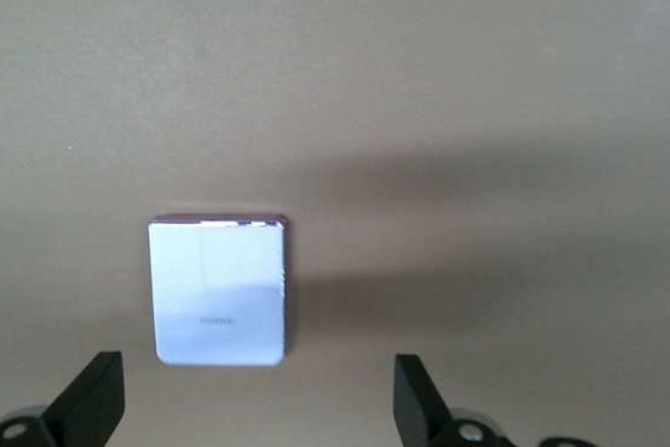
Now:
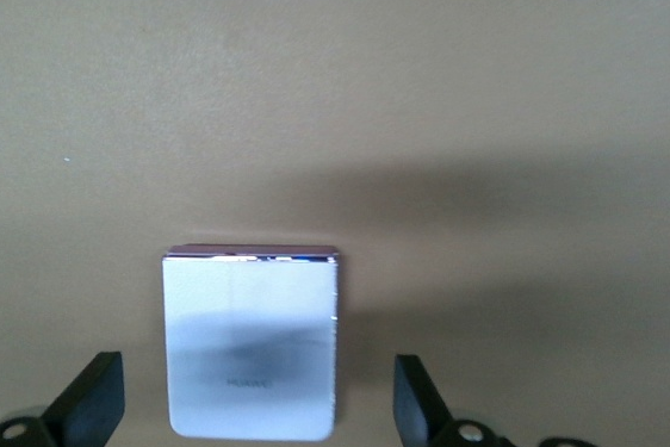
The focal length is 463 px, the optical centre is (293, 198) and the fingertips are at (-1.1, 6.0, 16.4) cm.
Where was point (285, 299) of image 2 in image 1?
[244, 255]
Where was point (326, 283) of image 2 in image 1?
[275, 242]
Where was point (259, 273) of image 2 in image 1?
[224, 235]
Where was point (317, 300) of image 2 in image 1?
[269, 256]
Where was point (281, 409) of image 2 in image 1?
[243, 340]
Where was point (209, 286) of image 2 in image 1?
[185, 246]
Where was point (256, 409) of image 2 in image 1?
[224, 340]
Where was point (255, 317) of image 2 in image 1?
[221, 270]
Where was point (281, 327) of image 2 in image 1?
[242, 277]
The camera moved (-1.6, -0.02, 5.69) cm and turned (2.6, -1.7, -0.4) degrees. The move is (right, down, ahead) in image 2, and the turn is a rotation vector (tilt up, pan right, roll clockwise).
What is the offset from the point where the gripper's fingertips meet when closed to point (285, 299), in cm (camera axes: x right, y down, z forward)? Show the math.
Same point in image 1: (244, 255)
Lens distortion: small
With the camera's turn undone = (244, 255) rotated by (-2.6, 1.7, 0.4) degrees = (257, 276)
Disparity in x = 257 − 285 = -28 px
Pixels from centre = 257 − 293 = -36 px
Depth = (focal length × move right − pixels from centre × move ahead) ÷ disparity = (463 × (-1.6) − (-36) × 5.69) ÷ (-28) = (-740.8 − (-204.84)) ÷ (-28) = -535.96 ÷ (-28) = 19.1 cm
Right of the camera = (x − centre x) × depth ÷ focal length = (285 − 293) × 19.1 ÷ 463 = -0.3 cm
Down from the camera = (y − centre y) × depth ÷ focal length = (299 − 198) × 19.1 ÷ 463 = 4.2 cm
From the fingertips = (right, down, depth) − fingertips = (-0.3, 4.2, 19.1) − (-1.1, 6.0, 16.4) = (0.8, -1.8, 2.7) cm
Would closing now pinch that exact spot? no
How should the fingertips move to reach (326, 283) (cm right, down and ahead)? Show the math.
Same point in image 1: (275, 242)
Lens distortion: small
With the camera's turn undone = (275, 242) rotated by (-2.6, 1.7, 0.4) degrees = (288, 263)
Disparity in x = 288 − 326 = -38 px
Pixels from centre = 288 − 293 = -5 px
Depth = (focal length × move right − pixels from centre × move ahead) ÷ disparity = (463 × (-1.6) − (-5) × 5.69) ÷ (-38) = (-740.8 − (-28.45)) ÷ (-38) = -712.35 ÷ (-38) = 18.7 cm
Right of the camera = (x − centre x) × depth ÷ focal length = (326 − 293) × 18.7 ÷ 463 = 1.3 cm
Down from the camera = (y − centre y) × depth ÷ focal length = (283 − 198) × 18.7 ÷ 463 = 3.4 cm
From the fingertips = (right, down, depth) − fingertips = (1.3, 3.4, 18.7) − (-1.1, 6.0, 16.4) = (2.4, -2.6, 2.3) cm
Would closing now pinch that exact spot? no
